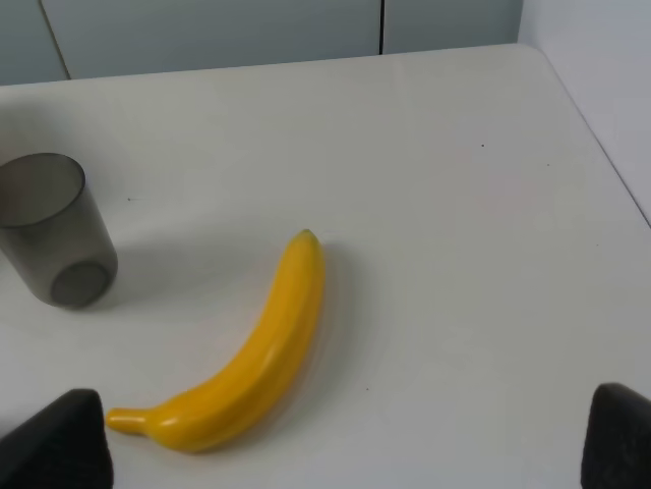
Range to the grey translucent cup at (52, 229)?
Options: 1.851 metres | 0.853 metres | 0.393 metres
0.393 metres
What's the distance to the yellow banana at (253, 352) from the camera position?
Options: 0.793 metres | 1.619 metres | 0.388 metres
0.388 metres
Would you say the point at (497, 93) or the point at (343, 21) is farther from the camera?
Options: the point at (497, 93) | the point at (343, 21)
the point at (343, 21)
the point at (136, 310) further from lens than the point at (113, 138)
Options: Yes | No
No
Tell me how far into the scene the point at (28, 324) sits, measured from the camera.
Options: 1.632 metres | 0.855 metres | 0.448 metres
0.448 metres
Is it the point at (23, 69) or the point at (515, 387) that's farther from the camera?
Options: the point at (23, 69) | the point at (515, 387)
the point at (23, 69)
